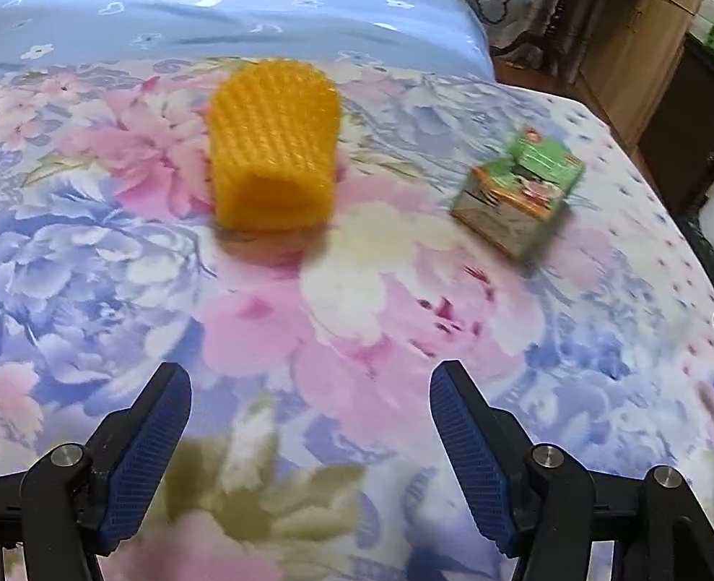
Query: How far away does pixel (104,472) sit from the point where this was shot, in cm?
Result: Somewhere near 6.6 cm.
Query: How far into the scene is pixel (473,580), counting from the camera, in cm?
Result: Pixel (473,580) sits about 13.0 cm away.
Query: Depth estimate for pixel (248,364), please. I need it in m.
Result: About 0.163 m from the camera.
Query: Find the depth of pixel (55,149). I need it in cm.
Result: Maybe 20.7 cm.
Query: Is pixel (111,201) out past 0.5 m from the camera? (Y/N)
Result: N
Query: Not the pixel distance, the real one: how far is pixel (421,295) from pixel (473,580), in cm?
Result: roughly 12.2 cm
